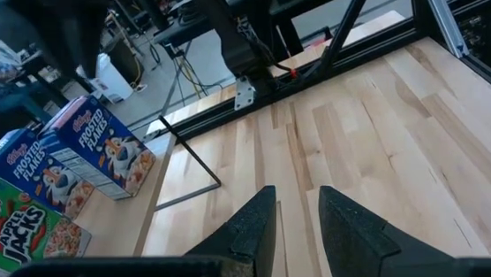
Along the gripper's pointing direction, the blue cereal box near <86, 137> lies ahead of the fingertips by 21.8 centimeters.
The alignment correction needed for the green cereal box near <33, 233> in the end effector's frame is 26.0 centimeters left and 12.9 centimeters down.
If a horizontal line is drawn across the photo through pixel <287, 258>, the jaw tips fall above it.
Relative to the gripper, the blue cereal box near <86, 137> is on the left.
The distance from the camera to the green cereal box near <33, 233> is 29.5 centimeters.
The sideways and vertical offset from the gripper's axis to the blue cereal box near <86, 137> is 22.8 centimeters left and 4.6 centimeters down.
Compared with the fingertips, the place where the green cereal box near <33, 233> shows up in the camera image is lower.
